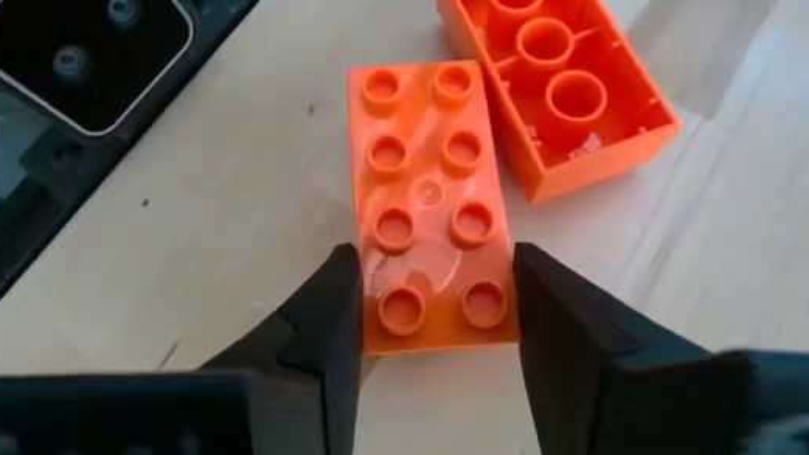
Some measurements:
[request] narrower than 2 centimetres, the orange block at x=440, y=305?
[reply] no
[request] Please report the distance between the lens and the orange block at x=440, y=305.
[reply] 9.7 centimetres
[request] Please tell me how long the orange block at x=440, y=305 is.
[reply] 6.1 centimetres
